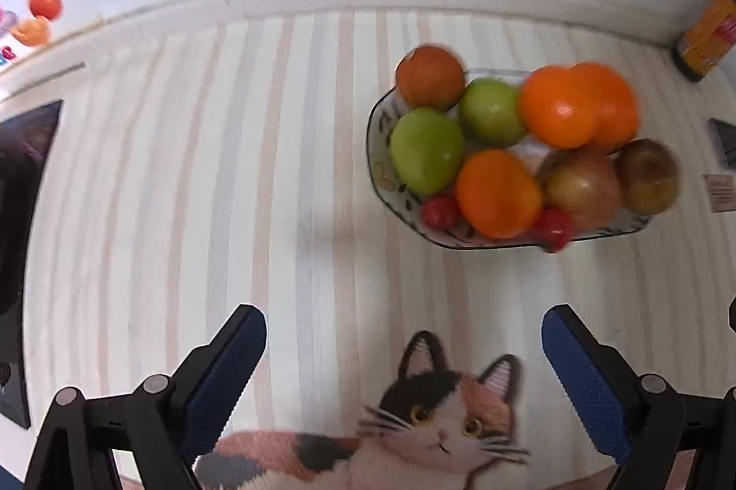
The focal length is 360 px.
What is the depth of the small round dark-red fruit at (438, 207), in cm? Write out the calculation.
Actual size: about 2.6 cm
Edges: (434, 194), (446, 229)
Size in pixels = sqrt((446 - 434)^2 + (229 - 194)^2) = 37 px
Distance = focal length * actual size / size in pixels = 360 * 2.6 / 37 = 25.3 cm
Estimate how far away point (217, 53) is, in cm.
32.9
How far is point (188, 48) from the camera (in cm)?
33.0
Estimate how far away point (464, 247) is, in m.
0.247
